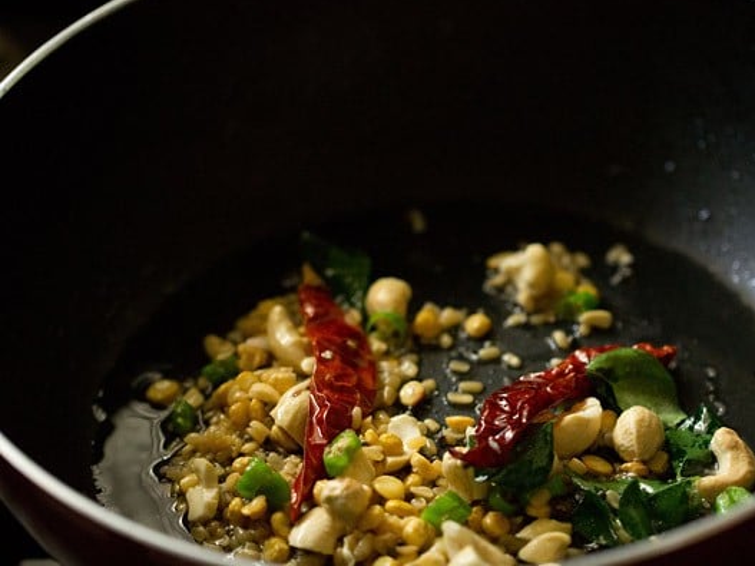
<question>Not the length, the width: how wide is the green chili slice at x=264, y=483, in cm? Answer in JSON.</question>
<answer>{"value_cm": 1.0}</answer>
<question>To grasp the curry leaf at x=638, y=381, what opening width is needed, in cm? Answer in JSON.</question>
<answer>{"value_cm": 1.9}</answer>
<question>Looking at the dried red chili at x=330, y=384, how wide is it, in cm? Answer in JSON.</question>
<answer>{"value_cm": 1.9}</answer>
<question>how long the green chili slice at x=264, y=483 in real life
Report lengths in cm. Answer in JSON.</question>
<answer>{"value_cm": 1.5}</answer>
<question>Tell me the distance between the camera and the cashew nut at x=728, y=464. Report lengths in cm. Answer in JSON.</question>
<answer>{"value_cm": 51.9}</answer>
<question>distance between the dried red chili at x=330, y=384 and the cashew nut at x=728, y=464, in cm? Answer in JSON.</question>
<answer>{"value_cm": 12.1}</answer>
